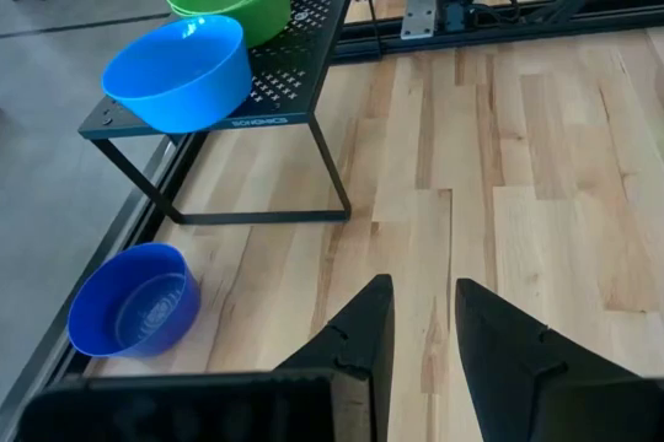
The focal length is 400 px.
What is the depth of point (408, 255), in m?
0.41
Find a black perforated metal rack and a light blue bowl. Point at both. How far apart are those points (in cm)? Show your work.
Black perforated metal rack: pixel (292, 60), depth: about 37.3 cm
Light blue bowl: pixel (160, 79), depth: about 36.2 cm
Gap across the image: about 12.0 cm
Depth gap = 37.3 - 36.2 = 1.1 cm
Straight-line distance = sqrt(gap across the image^2 + depth gap^2) = sqrt(12.0^2 + 1.1^2) = 12.1 cm
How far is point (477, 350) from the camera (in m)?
0.09
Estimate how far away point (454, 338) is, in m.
0.35
